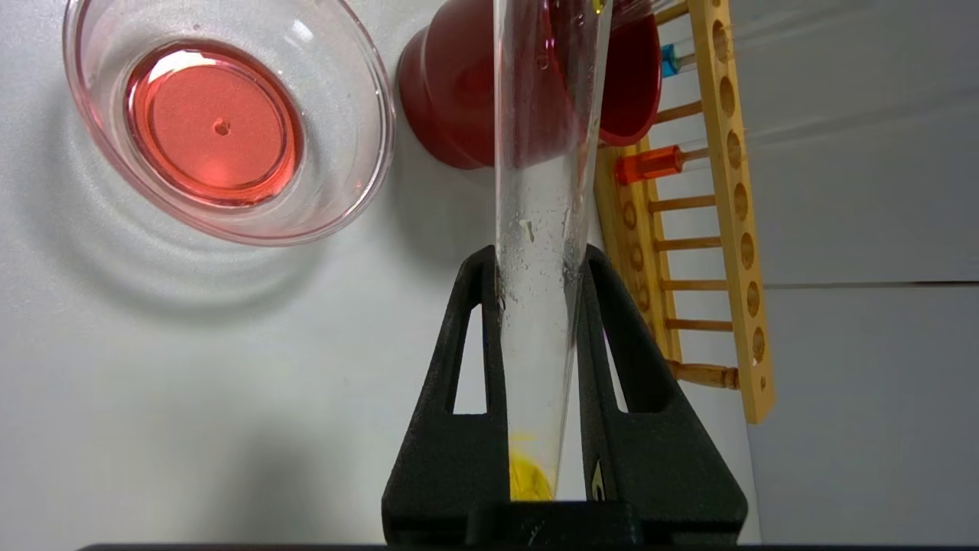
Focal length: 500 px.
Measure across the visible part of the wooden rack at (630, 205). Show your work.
Actual size ≈ 9.0 cm
Opposite edges: (602, 226), (752, 207)
Size in pixels = √((752 − 602)² + (226 − 207)²) = 151 px
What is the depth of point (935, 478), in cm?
43.1
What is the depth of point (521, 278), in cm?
16.0
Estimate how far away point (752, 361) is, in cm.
29.7
